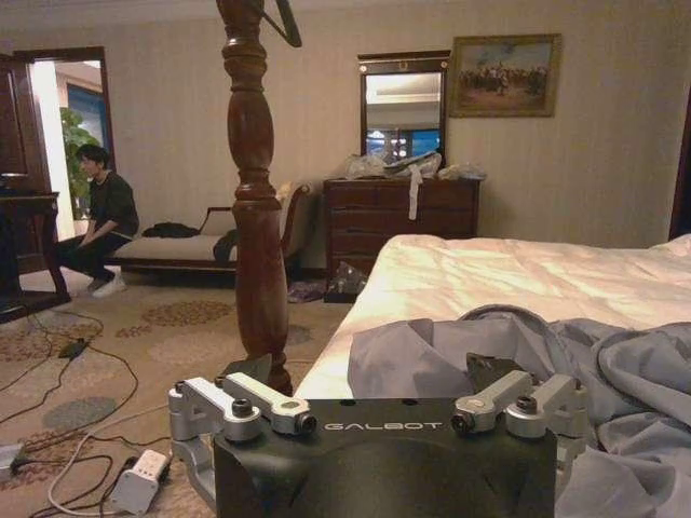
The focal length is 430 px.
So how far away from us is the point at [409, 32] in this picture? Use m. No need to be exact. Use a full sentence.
The camera is separated from the point at [409, 32] by 3.50 m.
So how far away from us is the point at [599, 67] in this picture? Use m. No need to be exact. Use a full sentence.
The camera is separated from the point at [599, 67] by 3.34 m.
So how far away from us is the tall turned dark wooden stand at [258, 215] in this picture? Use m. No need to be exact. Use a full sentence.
The camera is separated from the tall turned dark wooden stand at [258, 215] by 0.76 m.
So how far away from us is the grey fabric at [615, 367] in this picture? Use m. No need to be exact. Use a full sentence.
The camera is separated from the grey fabric at [615, 367] by 0.41 m.
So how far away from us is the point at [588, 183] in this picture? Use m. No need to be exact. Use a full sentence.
The camera is separated from the point at [588, 183] by 3.51 m.
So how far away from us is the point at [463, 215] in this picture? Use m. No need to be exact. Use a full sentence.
The camera is separated from the point at [463, 215] by 3.21 m.
